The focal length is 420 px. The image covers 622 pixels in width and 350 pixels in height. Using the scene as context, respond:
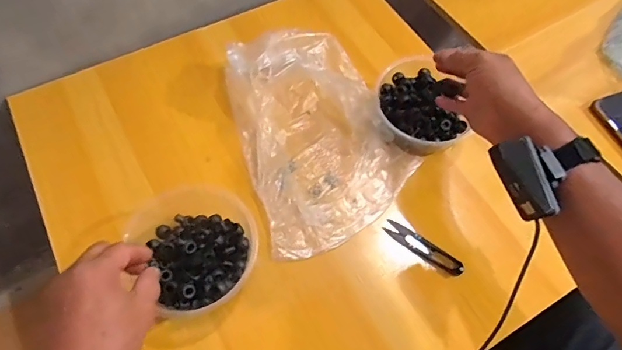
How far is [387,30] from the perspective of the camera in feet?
2.221

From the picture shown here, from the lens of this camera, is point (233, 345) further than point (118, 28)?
No

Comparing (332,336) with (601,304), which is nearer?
(601,304)

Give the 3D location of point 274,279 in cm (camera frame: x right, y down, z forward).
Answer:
(-4.2, 12.1, 48.7)

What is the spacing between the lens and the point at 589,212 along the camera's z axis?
1.120 feet

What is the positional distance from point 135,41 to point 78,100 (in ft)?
0.409

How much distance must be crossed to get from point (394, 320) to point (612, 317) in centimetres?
20.7

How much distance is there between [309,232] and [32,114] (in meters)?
0.426

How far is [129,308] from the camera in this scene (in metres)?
0.334

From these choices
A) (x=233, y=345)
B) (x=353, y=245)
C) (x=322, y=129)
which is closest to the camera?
(x=233, y=345)

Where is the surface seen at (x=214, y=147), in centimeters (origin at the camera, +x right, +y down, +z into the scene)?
(-13.0, -3.7, 56.7)

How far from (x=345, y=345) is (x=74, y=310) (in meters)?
0.272

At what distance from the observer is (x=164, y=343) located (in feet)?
1.480

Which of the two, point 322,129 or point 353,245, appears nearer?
point 353,245

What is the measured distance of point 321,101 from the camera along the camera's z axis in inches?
23.75

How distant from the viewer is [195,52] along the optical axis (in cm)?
63.3

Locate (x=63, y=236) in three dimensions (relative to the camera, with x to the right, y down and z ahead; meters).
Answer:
(-0.298, 0.074, 0.505)

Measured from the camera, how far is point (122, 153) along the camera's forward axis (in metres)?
0.562

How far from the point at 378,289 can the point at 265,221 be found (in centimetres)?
15.7

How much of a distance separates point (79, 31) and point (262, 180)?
1.174ft

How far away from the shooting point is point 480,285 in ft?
1.610

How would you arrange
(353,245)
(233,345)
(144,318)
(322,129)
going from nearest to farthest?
(144,318)
(233,345)
(353,245)
(322,129)

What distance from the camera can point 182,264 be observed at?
466mm
